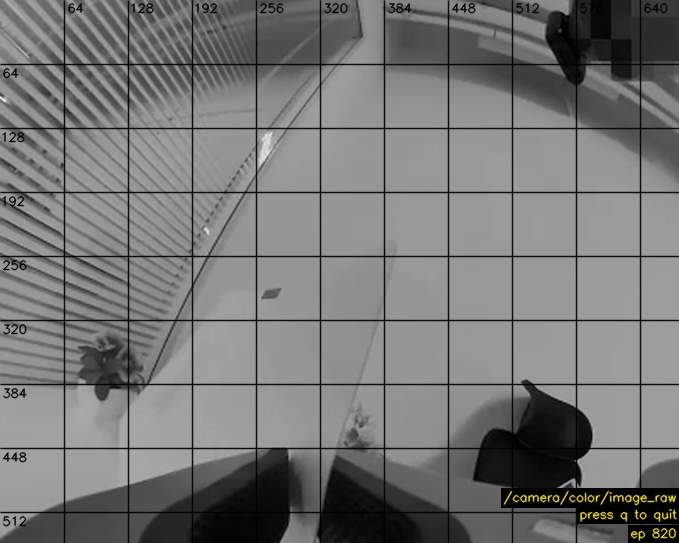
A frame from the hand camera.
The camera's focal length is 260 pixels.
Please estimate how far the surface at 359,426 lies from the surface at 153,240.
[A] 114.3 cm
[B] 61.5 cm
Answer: [B]
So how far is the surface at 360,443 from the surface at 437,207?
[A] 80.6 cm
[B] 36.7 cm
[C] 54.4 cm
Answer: [A]
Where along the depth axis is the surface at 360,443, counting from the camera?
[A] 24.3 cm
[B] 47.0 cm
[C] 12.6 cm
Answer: [B]
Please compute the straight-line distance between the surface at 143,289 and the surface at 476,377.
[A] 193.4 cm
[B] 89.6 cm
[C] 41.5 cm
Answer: [B]
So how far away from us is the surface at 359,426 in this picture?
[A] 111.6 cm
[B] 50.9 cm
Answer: [B]
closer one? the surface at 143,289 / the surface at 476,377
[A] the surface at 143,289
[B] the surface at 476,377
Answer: [A]
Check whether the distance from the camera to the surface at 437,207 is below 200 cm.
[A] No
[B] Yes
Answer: [B]
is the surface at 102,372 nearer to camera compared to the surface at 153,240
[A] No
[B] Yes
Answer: [B]
